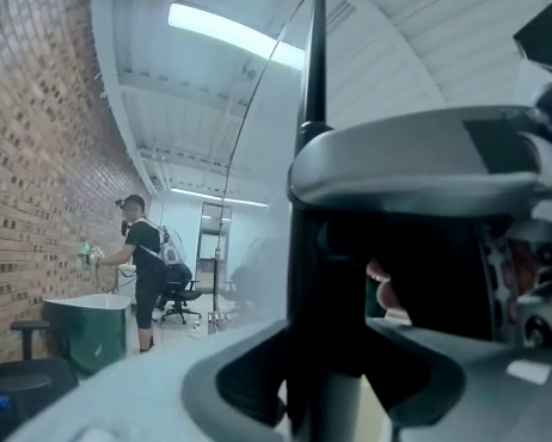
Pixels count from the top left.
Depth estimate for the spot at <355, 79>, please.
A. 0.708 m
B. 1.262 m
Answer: B
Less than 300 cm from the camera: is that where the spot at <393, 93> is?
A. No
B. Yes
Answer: B
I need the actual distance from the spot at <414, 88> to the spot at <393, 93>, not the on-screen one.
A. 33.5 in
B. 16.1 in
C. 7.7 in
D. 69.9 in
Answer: C
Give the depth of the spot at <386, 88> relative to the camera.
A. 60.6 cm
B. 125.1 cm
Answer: B
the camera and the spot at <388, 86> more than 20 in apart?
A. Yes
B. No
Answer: A
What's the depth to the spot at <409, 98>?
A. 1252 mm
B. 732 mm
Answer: A
